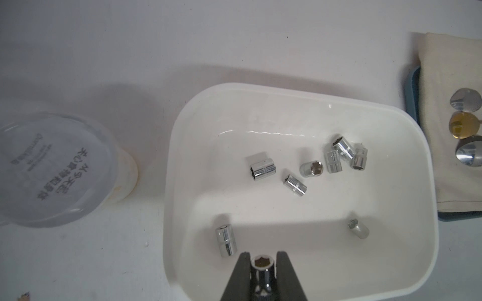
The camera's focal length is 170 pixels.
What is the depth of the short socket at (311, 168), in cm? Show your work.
Actual size: about 2.6 cm
Edges: (300, 171), (322, 167)
Size in pixels = sqrt((322 - 300)^2 + (171 - 167)^2) = 22 px
Distance from the camera = focal length * actual size / size in pixels = 170 * 2.6 / 22 = 20.1 cm
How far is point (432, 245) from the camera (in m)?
0.16
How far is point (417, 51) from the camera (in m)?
0.28
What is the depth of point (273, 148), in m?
0.21
